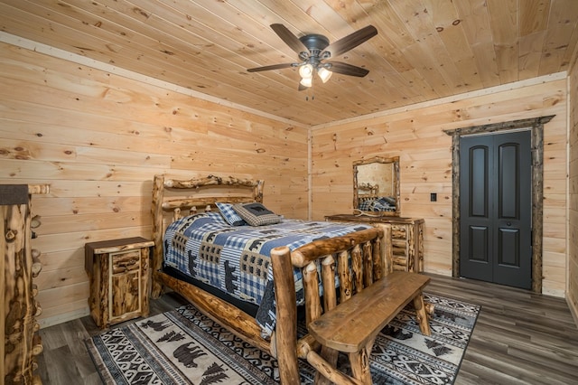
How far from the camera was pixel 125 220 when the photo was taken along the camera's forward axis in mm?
2941

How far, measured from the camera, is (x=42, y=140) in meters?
2.44

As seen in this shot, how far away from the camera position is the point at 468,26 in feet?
7.06

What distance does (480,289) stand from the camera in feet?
10.8

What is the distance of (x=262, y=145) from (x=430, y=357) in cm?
350

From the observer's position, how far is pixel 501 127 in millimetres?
3383

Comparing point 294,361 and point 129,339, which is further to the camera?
point 129,339

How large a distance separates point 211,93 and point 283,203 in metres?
2.15

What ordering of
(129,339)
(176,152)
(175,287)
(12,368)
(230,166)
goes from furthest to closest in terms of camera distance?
(230,166)
(176,152)
(175,287)
(129,339)
(12,368)

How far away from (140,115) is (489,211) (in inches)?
176

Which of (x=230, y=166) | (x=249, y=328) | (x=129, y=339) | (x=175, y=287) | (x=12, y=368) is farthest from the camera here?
(x=230, y=166)

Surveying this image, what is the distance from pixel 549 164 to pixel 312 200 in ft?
11.3

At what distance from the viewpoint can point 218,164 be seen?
3.82m

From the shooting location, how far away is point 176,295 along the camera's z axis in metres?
3.20

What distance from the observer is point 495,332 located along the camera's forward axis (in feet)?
7.54

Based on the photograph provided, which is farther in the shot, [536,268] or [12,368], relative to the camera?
[536,268]

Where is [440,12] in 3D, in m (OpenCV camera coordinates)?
(1.11, -1.33, 1.98)

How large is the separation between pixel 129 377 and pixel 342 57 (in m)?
3.13

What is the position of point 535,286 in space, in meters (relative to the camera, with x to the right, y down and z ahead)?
(2.90, 1.11, 3.17)

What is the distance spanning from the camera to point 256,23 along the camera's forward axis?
210 cm

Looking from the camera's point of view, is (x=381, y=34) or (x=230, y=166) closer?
(x=381, y=34)

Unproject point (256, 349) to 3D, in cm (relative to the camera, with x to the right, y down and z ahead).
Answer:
(-26, 122, 209)

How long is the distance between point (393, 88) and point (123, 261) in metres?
3.60
